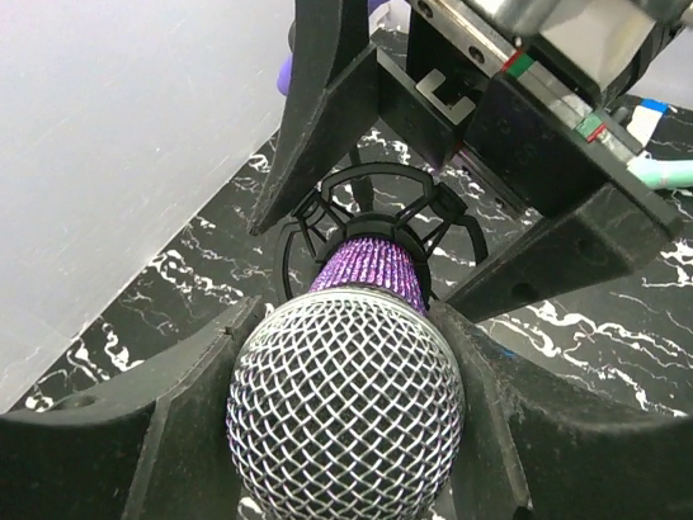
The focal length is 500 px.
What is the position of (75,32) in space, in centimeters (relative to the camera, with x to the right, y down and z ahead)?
(-28.7, -24.1, 52.0)

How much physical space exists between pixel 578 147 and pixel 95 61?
22.74 inches

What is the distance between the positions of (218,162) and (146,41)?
0.696ft

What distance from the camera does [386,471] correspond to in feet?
0.228

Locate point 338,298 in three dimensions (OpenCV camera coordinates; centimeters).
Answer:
(-0.2, 0.8, 11.0)

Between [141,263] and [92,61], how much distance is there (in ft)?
0.933

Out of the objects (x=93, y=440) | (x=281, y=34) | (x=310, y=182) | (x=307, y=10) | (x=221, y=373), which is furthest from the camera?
(x=281, y=34)

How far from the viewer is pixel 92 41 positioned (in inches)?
21.13

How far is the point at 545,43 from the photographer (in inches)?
4.81

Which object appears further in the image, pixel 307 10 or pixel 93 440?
pixel 307 10

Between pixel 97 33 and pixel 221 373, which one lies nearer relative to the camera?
pixel 221 373

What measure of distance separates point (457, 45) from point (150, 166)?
0.603 metres

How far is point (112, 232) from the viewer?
660 millimetres

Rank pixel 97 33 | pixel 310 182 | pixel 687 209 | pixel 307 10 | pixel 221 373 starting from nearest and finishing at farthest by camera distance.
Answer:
pixel 221 373 < pixel 307 10 < pixel 310 182 < pixel 97 33 < pixel 687 209

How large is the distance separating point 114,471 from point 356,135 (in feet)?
0.641

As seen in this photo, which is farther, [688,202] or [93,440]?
[688,202]

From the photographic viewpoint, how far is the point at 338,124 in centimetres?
19.0

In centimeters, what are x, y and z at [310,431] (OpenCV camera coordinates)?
(-0.6, 2.9, 8.5)

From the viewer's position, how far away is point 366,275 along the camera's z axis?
14.6 cm

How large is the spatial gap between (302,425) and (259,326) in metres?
0.043

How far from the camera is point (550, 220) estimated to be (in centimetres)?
14.4

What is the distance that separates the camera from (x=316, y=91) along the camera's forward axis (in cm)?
16.7

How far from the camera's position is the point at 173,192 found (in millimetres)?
713
